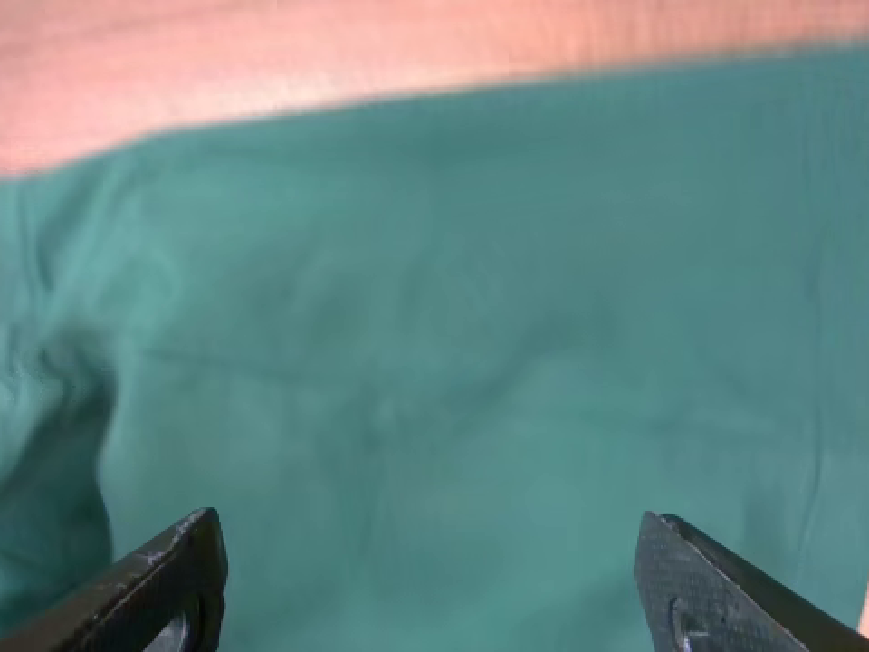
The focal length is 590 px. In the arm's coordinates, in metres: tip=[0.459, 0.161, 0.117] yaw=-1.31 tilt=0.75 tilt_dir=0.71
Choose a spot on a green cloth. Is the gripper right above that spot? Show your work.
Green cloth: at (437, 328)
Going straight down, the gripper lands at: (579, 500)
Error right in the picture ≈ -0.056 m
Error up in the picture ≈ 0.068 m
Picture right, in the arm's axes = (cos(yaw), sin(yaw)) = (cos(-1.31), sin(-1.31)) = (0.258, -0.966)
Picture up, in the arm's axes = (-sin(yaw), cos(yaw)) = (0.966, 0.258)
Move = error right · picture right + error up · picture up = -0.056 · (0.258, -0.966) + 0.068 · (0.966, 0.258) = (0.051, 0.072) m
New position = tip + move = (0.459, 0.161) + (0.051, 0.072) = (0.510, 0.233) m
Length of the move = √(0.051² + 0.072²) = 0.088 m
Lined up (within 0.02 m)? 0.088 ≥ 0.02, so no
